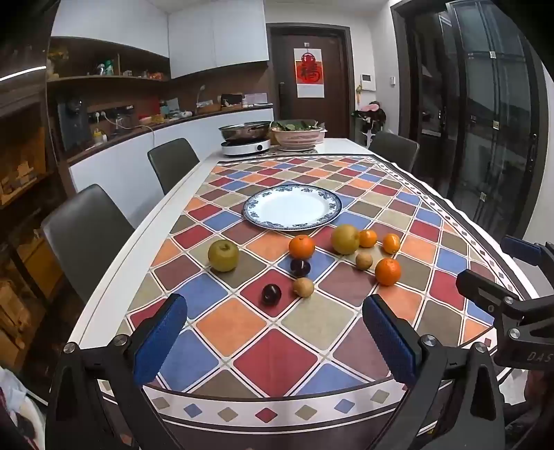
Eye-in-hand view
the green apple at <224, 252> width: 0.045 m
measured depth of the steel pot: 0.881 m
